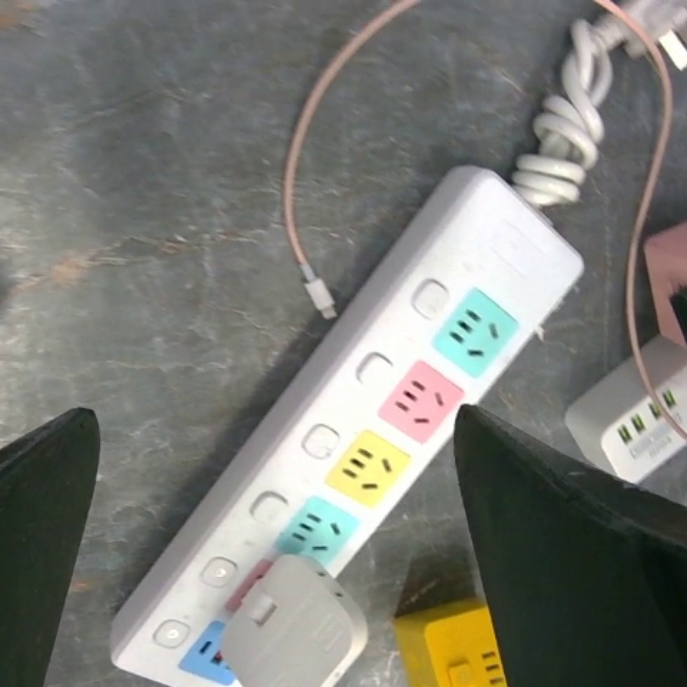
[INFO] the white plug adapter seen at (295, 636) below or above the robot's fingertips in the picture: below
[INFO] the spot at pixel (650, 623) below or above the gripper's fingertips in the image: below
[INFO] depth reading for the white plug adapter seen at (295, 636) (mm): 284
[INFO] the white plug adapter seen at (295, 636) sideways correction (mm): right by 8
